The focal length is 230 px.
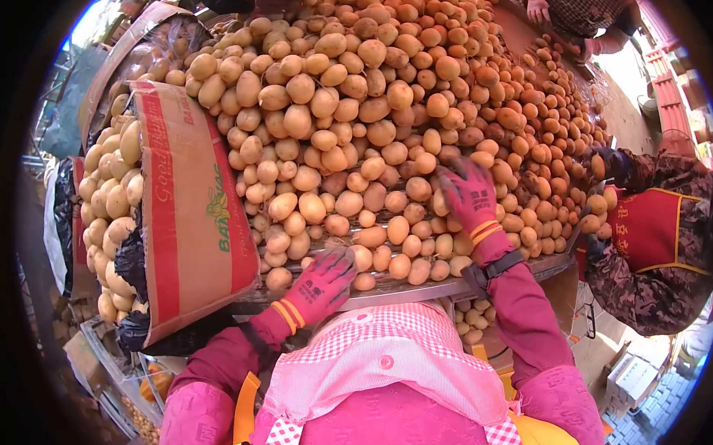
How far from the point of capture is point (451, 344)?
1.054ft

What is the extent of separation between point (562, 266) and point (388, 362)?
1.773ft

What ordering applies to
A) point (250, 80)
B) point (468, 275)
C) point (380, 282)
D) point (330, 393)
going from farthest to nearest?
1. point (380, 282)
2. point (468, 275)
3. point (250, 80)
4. point (330, 393)

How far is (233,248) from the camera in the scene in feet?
1.098

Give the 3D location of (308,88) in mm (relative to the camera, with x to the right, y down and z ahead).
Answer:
(-74, -199, 301)

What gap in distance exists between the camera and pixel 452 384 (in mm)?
164

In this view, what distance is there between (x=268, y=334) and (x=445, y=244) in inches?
14.27

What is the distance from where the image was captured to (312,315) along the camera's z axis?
0.376 m

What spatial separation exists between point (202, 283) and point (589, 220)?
70.6cm

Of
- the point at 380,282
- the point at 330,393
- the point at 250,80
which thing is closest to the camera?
the point at 330,393

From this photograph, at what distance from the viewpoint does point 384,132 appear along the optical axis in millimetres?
395

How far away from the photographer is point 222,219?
0.312 metres

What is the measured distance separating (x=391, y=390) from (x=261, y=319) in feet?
0.767

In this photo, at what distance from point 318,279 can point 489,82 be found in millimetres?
512

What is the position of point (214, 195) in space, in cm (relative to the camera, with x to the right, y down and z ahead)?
(-21.1, -4.0, 30.0)

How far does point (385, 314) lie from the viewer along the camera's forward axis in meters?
0.361

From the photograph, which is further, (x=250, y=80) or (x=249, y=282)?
(x=249, y=282)

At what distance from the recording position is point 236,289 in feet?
1.127

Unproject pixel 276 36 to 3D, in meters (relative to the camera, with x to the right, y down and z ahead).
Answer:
(-0.153, -0.337, 0.306)

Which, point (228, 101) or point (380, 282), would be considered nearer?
point (228, 101)

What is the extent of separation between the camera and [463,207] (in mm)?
362

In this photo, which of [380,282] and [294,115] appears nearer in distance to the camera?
[294,115]

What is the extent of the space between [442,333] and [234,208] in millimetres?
414
